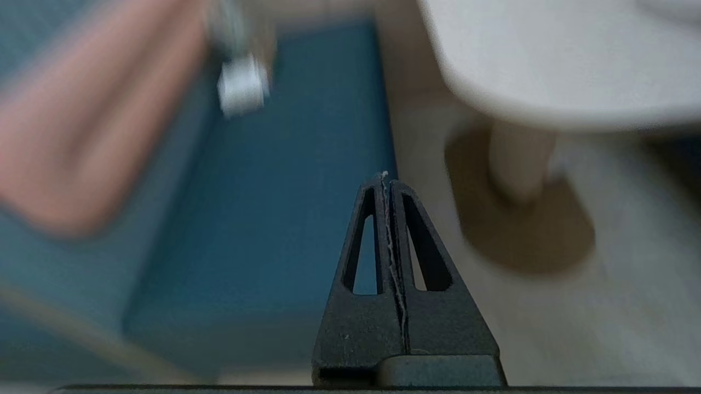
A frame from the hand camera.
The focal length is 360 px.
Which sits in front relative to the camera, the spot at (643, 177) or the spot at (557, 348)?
The spot at (557, 348)

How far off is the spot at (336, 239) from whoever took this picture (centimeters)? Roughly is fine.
67 cm

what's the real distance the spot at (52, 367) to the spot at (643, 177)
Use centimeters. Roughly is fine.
175 cm

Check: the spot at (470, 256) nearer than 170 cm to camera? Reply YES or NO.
YES

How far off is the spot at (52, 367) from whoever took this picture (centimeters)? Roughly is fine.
77 cm

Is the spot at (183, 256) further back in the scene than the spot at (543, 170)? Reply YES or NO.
NO

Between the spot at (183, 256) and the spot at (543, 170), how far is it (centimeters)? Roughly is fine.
101 cm

